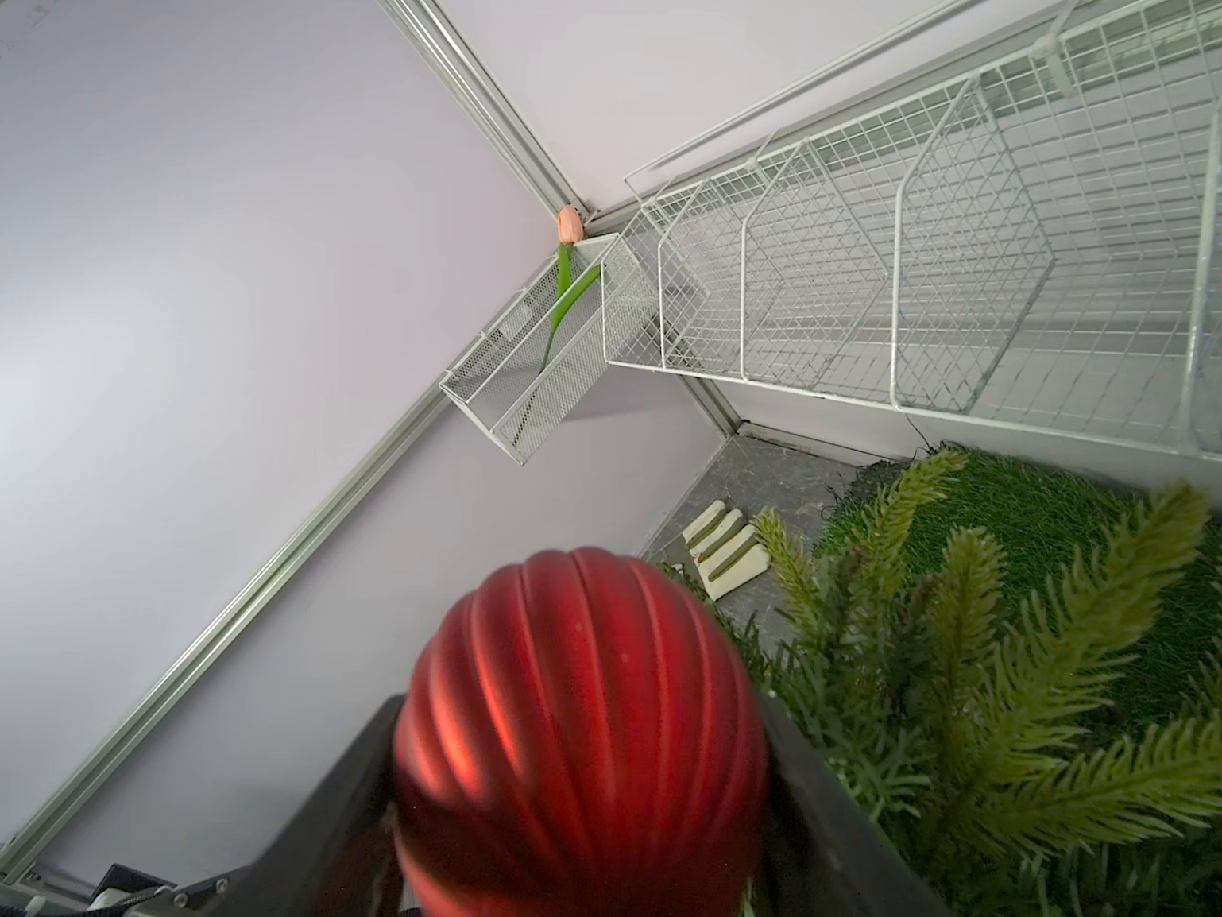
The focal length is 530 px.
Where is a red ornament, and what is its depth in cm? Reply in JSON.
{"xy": [580, 752], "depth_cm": 6.4}
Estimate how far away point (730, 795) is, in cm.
6.7
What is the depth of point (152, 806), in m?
0.66
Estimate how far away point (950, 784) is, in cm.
16.2
